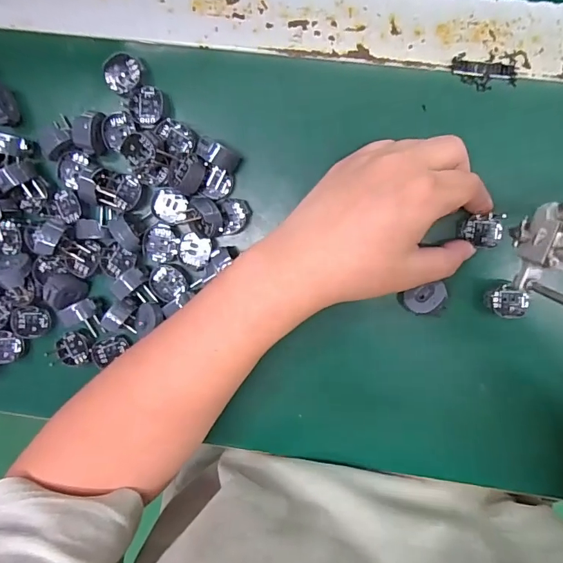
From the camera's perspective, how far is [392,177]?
24.2cm

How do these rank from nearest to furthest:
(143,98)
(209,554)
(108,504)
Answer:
(209,554), (108,504), (143,98)

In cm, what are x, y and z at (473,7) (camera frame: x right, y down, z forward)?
(12.9, -18.4, 28.7)

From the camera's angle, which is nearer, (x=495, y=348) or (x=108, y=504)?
(x=108, y=504)

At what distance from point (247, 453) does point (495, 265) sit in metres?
0.232

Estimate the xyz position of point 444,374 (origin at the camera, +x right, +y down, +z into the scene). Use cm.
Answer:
(12.5, 7.2, 33.0)

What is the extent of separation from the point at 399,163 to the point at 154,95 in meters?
0.179

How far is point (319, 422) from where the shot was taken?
1.111 feet

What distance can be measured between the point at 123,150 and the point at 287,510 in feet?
0.875

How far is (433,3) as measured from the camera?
0.288 m

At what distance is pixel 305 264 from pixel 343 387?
0.419 feet

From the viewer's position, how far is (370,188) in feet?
0.806

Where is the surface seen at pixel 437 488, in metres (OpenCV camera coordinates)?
(0.125, 0.166, 0.343)

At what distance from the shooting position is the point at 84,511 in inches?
9.80

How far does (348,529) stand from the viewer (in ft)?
0.905

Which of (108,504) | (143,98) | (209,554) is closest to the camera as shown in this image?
(209,554)

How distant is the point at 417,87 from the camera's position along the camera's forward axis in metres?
0.297

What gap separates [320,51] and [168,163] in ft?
0.433

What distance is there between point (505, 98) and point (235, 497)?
32.2cm

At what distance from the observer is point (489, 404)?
0.326 m

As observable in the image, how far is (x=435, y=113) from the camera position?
29.9cm

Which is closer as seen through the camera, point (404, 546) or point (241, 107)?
point (404, 546)

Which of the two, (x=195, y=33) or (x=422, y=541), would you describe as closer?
(x=422, y=541)
